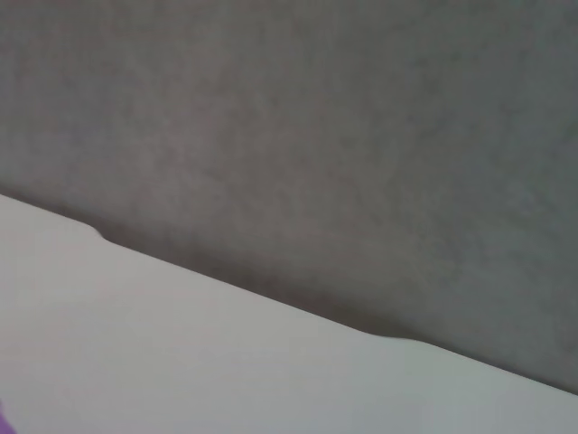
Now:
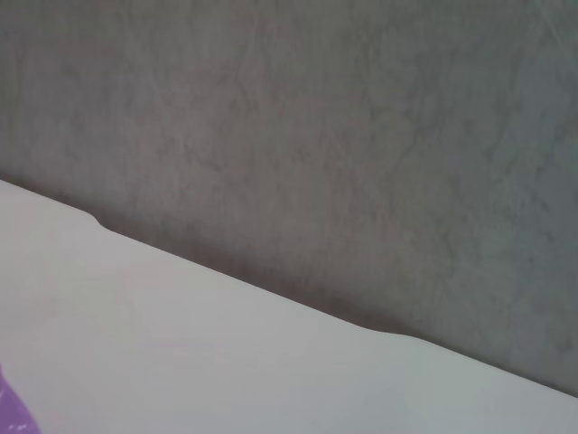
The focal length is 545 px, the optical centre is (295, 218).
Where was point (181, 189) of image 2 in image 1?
[182, 198]
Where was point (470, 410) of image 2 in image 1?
[477, 414]
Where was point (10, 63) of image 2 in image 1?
[5, 76]
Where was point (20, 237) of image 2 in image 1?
[22, 252]
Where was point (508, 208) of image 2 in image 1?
[510, 210]
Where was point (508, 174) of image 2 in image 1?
[508, 176]
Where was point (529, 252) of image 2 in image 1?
[532, 254]
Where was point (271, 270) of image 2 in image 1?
[274, 277]
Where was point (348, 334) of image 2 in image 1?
[353, 340]
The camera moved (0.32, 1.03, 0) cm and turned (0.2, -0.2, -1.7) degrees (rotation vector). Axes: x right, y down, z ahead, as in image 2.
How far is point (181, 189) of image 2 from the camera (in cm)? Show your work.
Match in image 1: (182, 198)
Lens distortion: small
Without the rotation = (182, 198) rotated by (-0.2, 0.2, 1.7) degrees = (185, 197)
Disparity in y = 197 - 189 = 8 px, too small to triangulate
Depth ≈ 70.6 cm
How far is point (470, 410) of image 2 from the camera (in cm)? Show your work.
Match in image 1: (477, 414)
Lens distortion: small
Without the rotation = (477, 414) rotated by (-0.2, 0.2, 1.7) degrees = (473, 422)
Disparity in y = 422 - 410 = 12 px
Pixels from centre = 422 - 218 = 204 px
Depth = (focal length · move down - pixels from centre · move ahead) / disparity = (545 · 1.03 - 204 · 0) / 12 = (561.35 - 0) / 12 = 561.35 / 12 = 46.8 cm
